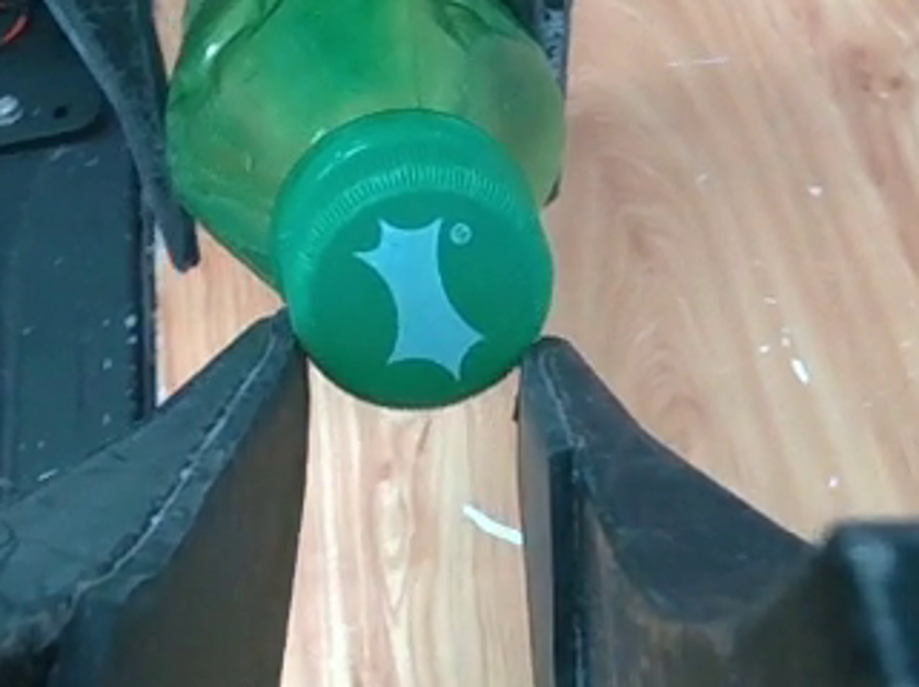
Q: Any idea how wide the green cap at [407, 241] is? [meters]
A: 0.03 meters
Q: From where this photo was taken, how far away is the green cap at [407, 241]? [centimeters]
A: 13 centimeters
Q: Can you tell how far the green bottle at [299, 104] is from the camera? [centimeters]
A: 17 centimeters
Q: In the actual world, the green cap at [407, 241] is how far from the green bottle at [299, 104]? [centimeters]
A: 4 centimeters
